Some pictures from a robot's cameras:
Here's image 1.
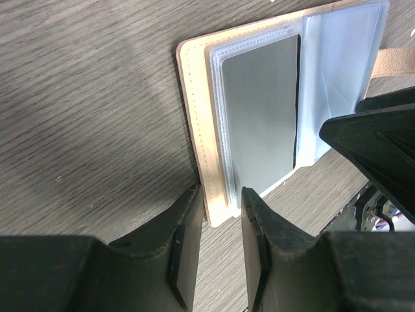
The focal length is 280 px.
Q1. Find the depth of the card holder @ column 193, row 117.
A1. about 0.127 m

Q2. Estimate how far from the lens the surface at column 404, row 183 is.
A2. about 0.145 m

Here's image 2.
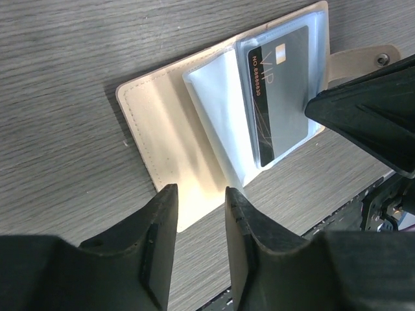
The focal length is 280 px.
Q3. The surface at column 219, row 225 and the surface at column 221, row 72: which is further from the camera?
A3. the surface at column 219, row 225

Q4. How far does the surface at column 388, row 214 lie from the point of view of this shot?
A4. about 0.380 m

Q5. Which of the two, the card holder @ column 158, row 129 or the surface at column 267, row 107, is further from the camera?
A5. the surface at column 267, row 107

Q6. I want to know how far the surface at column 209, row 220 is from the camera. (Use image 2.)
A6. about 0.213 m

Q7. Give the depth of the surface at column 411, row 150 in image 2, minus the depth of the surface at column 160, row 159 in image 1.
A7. 0.039 m

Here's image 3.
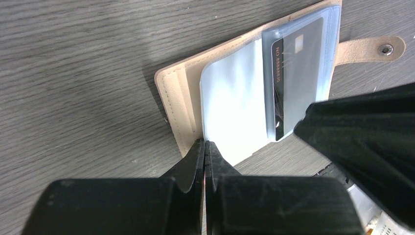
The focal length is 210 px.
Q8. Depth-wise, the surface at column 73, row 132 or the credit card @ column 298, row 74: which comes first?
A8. the surface at column 73, row 132

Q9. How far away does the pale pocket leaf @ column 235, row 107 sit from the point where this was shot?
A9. about 0.151 m

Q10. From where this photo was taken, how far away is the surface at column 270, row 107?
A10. about 0.164 m

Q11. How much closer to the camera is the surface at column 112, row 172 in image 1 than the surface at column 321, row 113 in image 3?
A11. 0.027 m

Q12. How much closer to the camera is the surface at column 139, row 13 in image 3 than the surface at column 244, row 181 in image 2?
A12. 0.108 m

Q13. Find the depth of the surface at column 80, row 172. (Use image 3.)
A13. about 0.118 m

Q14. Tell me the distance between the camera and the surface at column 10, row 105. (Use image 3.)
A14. about 0.089 m

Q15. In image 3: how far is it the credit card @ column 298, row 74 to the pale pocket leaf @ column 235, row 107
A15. about 0.058 m

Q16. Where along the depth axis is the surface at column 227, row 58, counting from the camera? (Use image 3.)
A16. about 0.132 m

